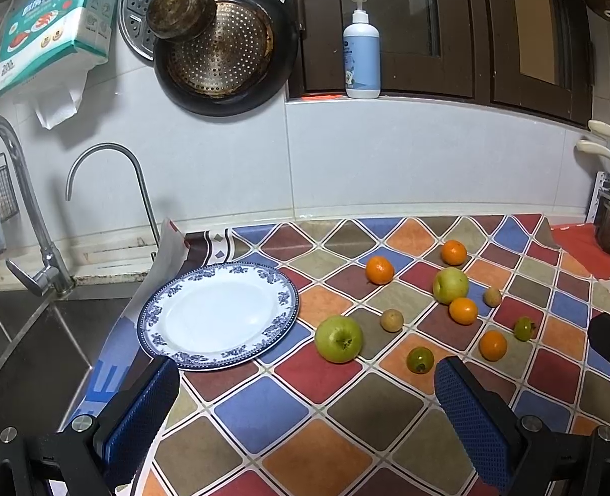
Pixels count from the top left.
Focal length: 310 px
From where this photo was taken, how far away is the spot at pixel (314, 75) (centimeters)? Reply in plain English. In camera coordinates, the spot at pixel (314, 75) has a depth of 50.2 cm.
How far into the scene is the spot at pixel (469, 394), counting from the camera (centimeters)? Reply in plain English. The depth of the spot at pixel (469, 394) is 7.5 cm.
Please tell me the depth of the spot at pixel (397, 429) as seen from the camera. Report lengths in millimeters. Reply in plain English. Looking through the camera, the spot at pixel (397, 429) is about 233 mm away.
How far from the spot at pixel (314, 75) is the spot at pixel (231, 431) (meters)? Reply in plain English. The spot at pixel (314, 75) lies at a distance from the spot at pixel (231, 431) of about 0.554 m.
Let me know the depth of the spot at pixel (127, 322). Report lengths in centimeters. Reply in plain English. The camera sees the spot at pixel (127, 322) at a depth of 37.0 cm.
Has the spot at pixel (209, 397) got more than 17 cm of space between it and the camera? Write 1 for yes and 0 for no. 1
